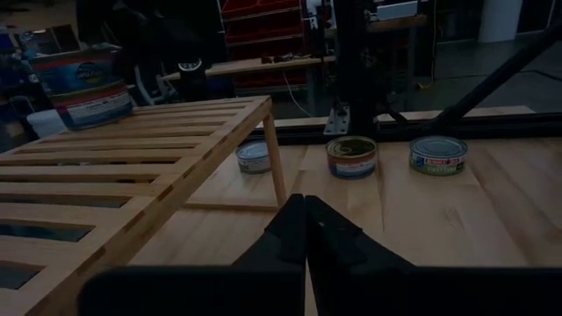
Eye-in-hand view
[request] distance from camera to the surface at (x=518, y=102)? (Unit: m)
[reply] 2.575 meters
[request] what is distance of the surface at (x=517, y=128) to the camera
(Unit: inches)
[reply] 20.3 inches
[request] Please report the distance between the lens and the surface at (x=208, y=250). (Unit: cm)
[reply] 36.4 centimeters
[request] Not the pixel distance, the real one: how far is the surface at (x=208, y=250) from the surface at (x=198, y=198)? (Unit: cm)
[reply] 13.5 centimeters
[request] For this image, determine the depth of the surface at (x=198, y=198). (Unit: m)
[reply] 0.479 meters
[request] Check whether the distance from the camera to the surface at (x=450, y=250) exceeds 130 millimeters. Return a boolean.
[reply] true
